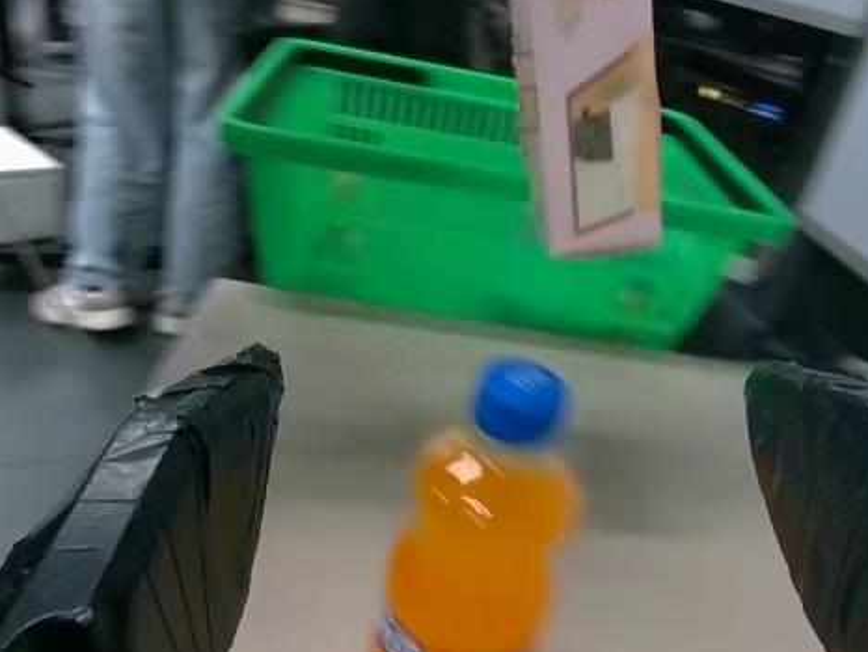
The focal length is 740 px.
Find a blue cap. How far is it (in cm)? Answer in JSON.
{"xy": [522, 399], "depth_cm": 23.1}
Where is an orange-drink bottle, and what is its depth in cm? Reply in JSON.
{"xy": [468, 604], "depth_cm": 24.4}
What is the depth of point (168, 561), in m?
0.064
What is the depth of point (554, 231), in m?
0.341
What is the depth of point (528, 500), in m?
0.236
